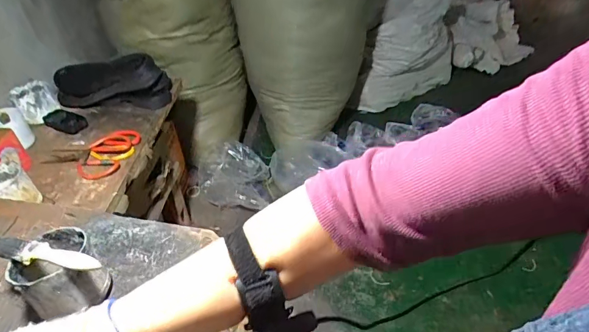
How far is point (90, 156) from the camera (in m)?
0.826
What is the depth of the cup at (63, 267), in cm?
47.9
